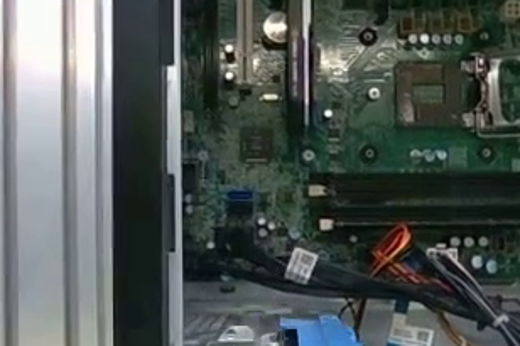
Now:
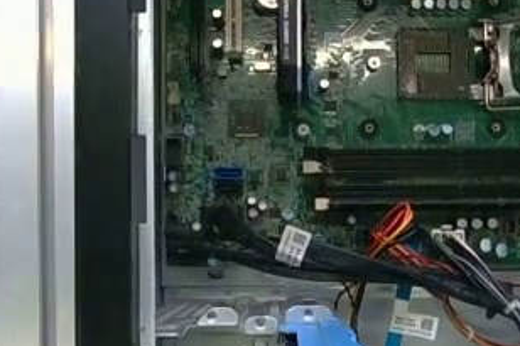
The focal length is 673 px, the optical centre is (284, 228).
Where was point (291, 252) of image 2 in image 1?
[299, 271]
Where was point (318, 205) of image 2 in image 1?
[322, 225]
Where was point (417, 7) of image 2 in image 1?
[414, 42]
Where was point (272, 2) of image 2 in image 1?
[280, 37]
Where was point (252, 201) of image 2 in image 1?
[262, 222]
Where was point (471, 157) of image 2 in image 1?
[463, 180]
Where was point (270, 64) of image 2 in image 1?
[278, 95]
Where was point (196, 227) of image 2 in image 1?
[210, 245]
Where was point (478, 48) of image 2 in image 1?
[470, 79]
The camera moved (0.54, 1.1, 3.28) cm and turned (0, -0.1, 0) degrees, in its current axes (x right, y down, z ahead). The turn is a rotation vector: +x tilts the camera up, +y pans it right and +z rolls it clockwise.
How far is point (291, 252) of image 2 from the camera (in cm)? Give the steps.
Same point in image 1: (299, 271)
Lens distortion: small
Corrected for the turn = (299, 271) rotated by (0, 0.1, 0) degrees = (300, 271)
Parallax in y = 271 - 252 = 19 px
Pixels from centre = 271 - 228 = 43 px
Depth = (focal length * move down - pixels from centre * move ahead) / parallax = (673 * 1.1 - 43 * 3.28) / 19 = (740.3 - 141.04) / 19 = 599.26 / 19 = 31.5 cm
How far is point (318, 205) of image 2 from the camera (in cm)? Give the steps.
Same point in image 1: (322, 225)
Lens distortion: small
Corrected for the turn = (322, 225) rotated by (0, 0.1, 0) degrees = (323, 225)
Parallax in y = 225 - 205 = 20 px
Pixels from centre = 225 - 228 = -3 px
Depth = (focal length * move down - pixels from centre * move ahead) / parallax = (673 * 1.1 - (-3) * 3.28) / 20 = (740.3 - (-9.84)) / 20 = 750.14 / 20 = 37.5 cm
